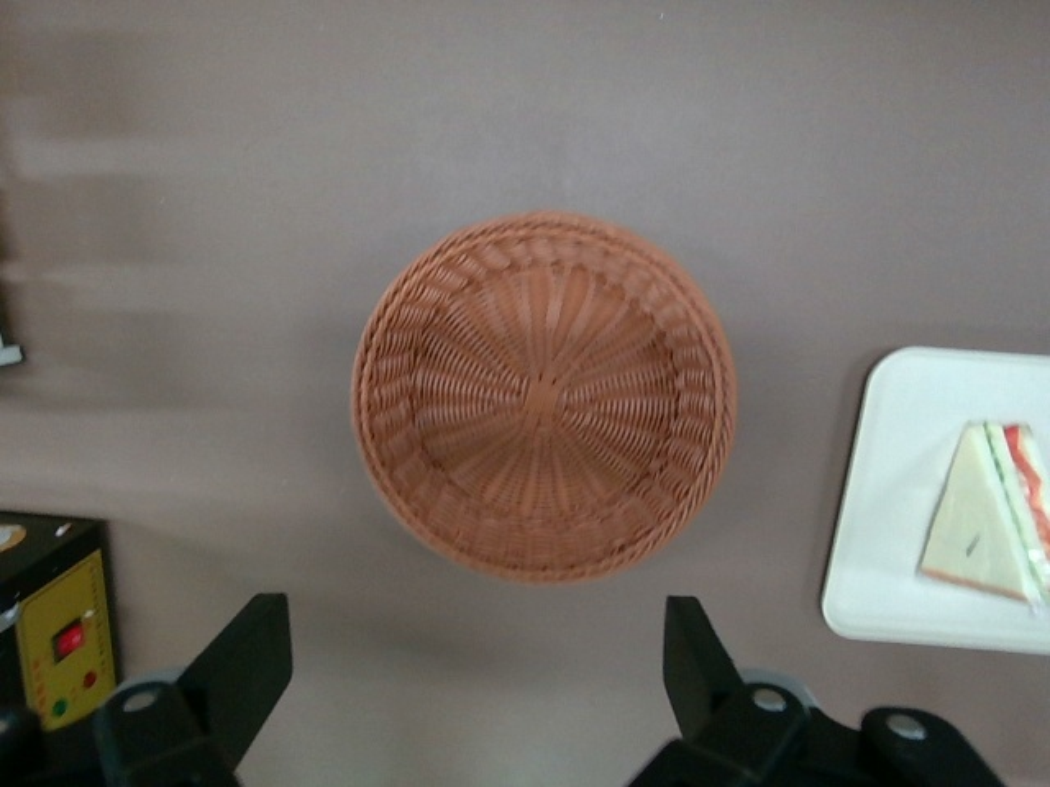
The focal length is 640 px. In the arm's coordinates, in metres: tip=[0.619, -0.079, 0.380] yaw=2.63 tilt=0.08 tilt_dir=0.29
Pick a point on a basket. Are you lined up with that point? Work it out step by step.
Basket: at (542, 394)
Going straight down, the gripper lands at: (535, 367)
Error right in the image ≈ 0.005 m
Error up in the image ≈ -0.023 m
Image right, in the arm's axes = (cos(yaw), sin(yaw)) = (cos(2.63), sin(2.63)) = (-0.872, 0.490)
Image up, in the arm's axes = (-sin(yaw), cos(yaw)) = (-0.490, -0.872)
Move = error right · image right + error up · image up = 0.005 · (-0.872, 0.490) + (-0.023) · (-0.490, -0.872) = (0.007, 0.023) m
New position = tip + move = (0.619, -0.079) + (0.007, 0.023) = (0.626, -0.056) m
Length of the move = √(0.007² + 0.023²) = 0.024 m
Lined up (within 0.02 m)? 0.024 ≥ 0.02, so no
